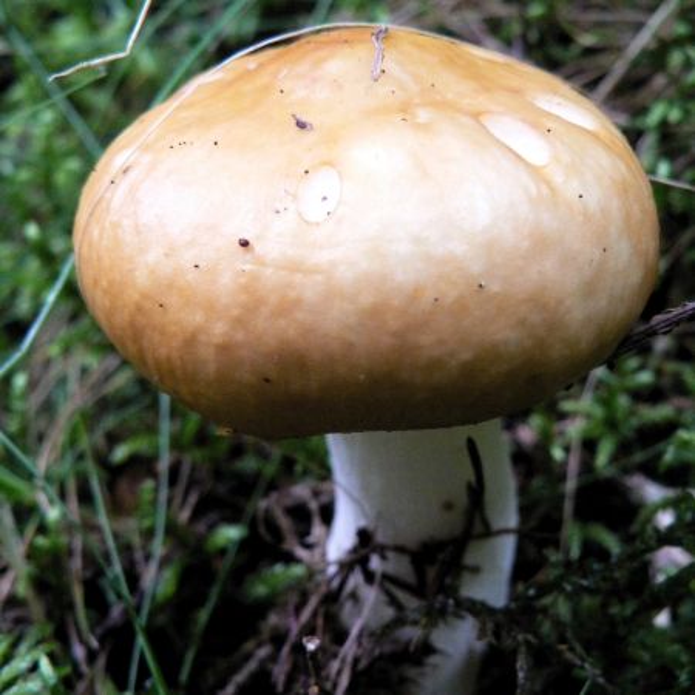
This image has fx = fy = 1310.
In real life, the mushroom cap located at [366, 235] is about 67 mm long.
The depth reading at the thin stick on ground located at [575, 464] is 235 mm.
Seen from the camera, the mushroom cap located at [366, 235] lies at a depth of 146 mm.
